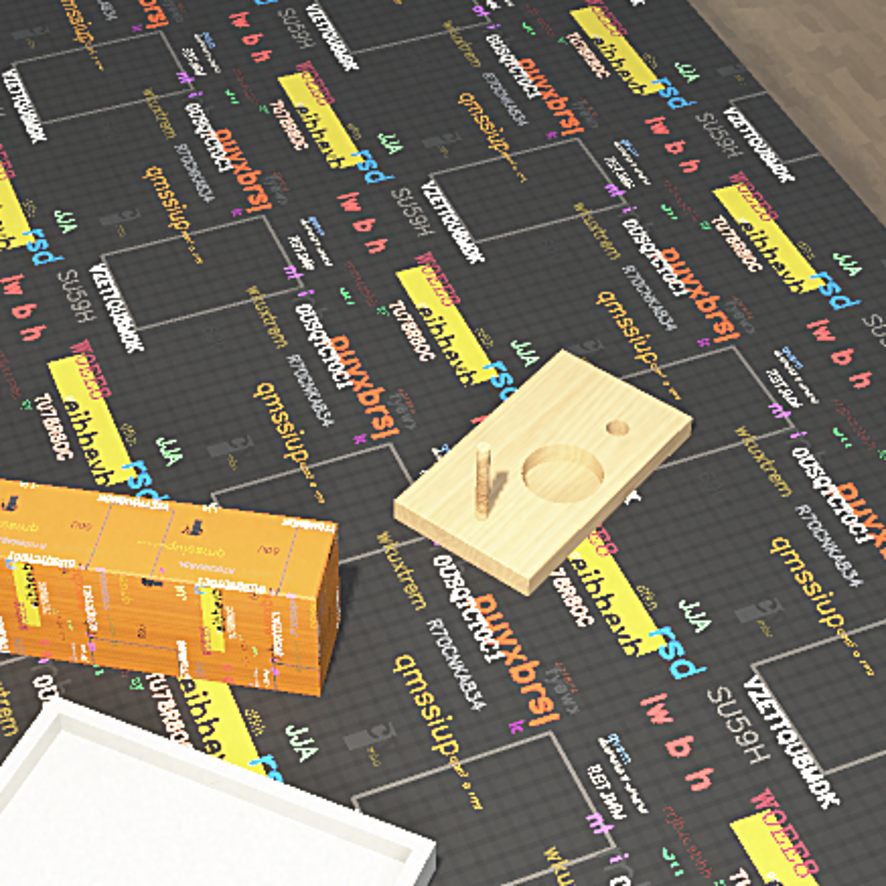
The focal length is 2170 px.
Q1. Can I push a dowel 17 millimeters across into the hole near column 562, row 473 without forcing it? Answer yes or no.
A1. yes

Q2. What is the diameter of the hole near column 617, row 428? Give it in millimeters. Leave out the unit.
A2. 10

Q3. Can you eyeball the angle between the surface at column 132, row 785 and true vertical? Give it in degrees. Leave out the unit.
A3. 90

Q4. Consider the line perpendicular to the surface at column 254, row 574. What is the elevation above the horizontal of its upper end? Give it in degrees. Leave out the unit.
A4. 90

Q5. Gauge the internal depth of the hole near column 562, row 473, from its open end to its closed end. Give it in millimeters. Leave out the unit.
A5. 10

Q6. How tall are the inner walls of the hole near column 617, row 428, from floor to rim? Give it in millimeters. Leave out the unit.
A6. 8

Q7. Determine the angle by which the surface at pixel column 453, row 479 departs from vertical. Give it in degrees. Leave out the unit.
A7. 90

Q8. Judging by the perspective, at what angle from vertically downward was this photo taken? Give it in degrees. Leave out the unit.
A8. 45

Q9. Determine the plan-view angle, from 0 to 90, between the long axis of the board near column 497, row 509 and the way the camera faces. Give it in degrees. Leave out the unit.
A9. 38

